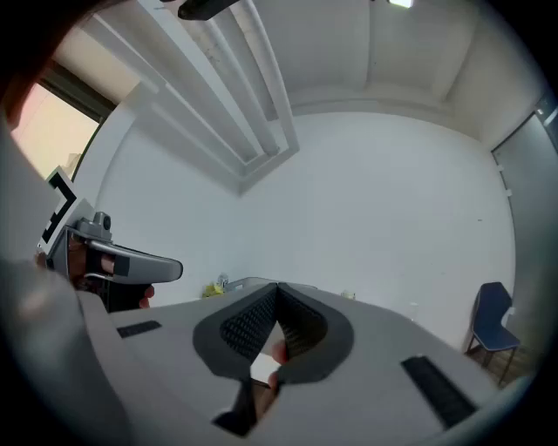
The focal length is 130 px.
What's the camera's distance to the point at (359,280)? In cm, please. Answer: Maybe 73.5 centimeters.
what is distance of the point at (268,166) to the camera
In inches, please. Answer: Roughly 44.5 inches.
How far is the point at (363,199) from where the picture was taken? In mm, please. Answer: Somewhere near 844 millimeters.
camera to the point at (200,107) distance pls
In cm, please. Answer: Somewhere near 64.3 centimeters.
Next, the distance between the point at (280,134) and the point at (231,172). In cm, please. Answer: My estimate is 63.9 centimeters.
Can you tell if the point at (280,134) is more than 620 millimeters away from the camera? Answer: Yes
